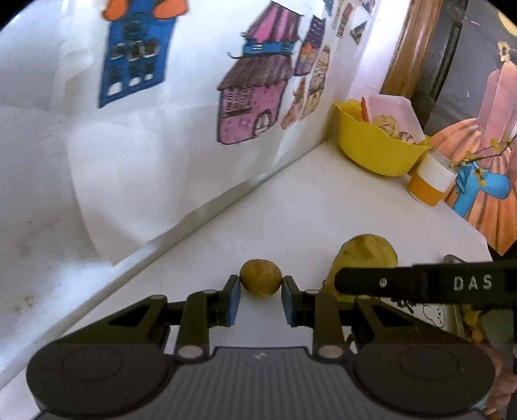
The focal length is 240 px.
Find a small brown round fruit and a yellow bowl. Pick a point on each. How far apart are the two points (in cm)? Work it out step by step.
Small brown round fruit: pixel (261, 277), depth ≈ 15.2 cm
Yellow bowl: pixel (385, 155), depth ≈ 37.1 cm
Gap across the image ≈ 26.9 cm
Depth gap = 37.1 - 15.2 = 21.9 cm
Distance = √(gap across the image² + depth gap²) = √(26.9² + 21.9²) = 34.7 cm
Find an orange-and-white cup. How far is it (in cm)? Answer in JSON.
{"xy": [433, 177], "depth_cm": 36.8}
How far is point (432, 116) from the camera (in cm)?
56.7
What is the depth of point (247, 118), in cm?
17.0
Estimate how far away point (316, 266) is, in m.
0.213
